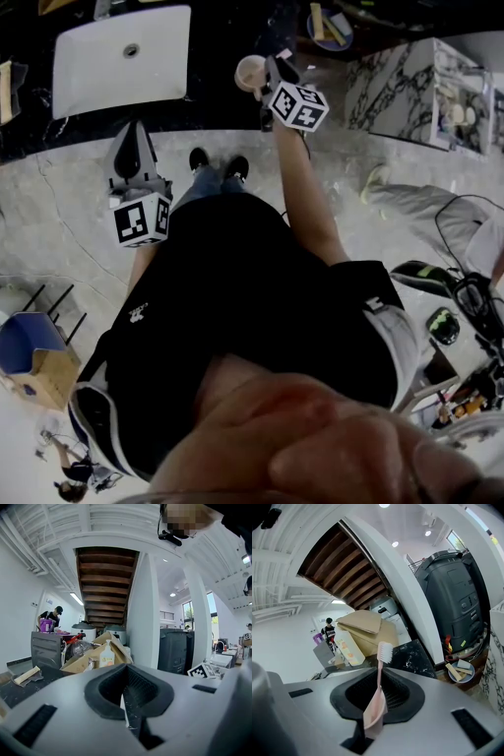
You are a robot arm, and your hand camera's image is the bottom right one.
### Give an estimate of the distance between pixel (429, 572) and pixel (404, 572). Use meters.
0.235 m

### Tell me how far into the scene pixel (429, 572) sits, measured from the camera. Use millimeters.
453 mm

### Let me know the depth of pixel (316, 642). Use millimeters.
946 mm

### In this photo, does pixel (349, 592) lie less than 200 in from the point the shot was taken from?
yes

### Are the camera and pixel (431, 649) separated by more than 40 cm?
yes

